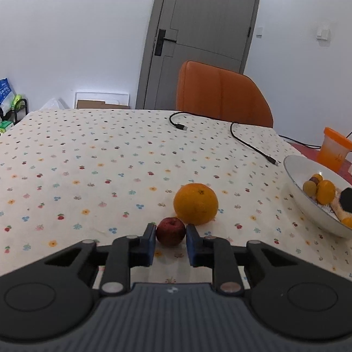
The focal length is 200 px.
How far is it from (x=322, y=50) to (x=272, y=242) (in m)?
1.243

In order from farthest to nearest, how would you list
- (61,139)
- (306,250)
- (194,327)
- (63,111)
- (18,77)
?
(18,77) → (63,111) → (61,139) → (306,250) → (194,327)

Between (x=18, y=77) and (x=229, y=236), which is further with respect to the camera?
(x=18, y=77)

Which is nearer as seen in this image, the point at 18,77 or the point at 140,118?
the point at 140,118

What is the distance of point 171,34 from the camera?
1.345 m

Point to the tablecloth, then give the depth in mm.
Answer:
(93, 163), 255 mm

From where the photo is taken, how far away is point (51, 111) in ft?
1.334

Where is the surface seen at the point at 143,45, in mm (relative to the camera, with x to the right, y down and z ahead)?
(-260, -1060, 1362)

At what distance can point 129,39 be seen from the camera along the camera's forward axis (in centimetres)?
131.6

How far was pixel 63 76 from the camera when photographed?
1344 millimetres

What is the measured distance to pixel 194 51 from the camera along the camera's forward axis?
4.788ft

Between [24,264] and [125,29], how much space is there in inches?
67.21

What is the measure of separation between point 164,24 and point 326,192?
1.643 metres

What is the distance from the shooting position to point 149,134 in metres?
0.365

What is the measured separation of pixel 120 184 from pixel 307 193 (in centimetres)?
28.2

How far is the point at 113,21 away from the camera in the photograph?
118.8cm

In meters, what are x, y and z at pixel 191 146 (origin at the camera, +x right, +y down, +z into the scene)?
(0.027, -0.052, 0.352)

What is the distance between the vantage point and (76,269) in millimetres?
65
